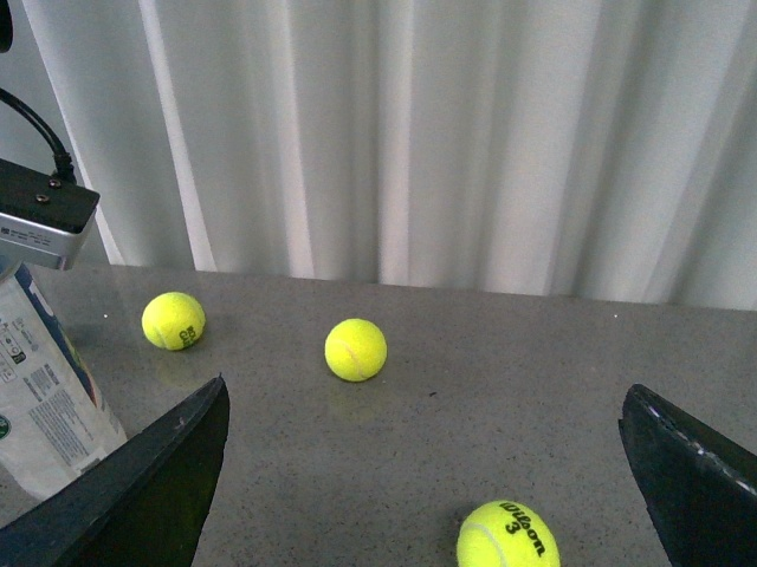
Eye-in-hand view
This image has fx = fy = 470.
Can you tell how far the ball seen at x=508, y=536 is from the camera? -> Approximately 0.309 metres.
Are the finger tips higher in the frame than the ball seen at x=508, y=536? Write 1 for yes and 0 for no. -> 1.
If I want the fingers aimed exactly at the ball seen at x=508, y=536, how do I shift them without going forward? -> That's 0.077 metres to the right and 0.227 metres down.
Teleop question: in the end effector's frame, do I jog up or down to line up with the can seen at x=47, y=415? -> In gripper coordinates, the vertical direction toward the can seen at x=47, y=415 is down.
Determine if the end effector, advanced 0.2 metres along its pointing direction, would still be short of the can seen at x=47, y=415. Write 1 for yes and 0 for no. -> 0
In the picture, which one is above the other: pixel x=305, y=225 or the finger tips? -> Pixel x=305, y=225 appears above the finger tips in the picture.
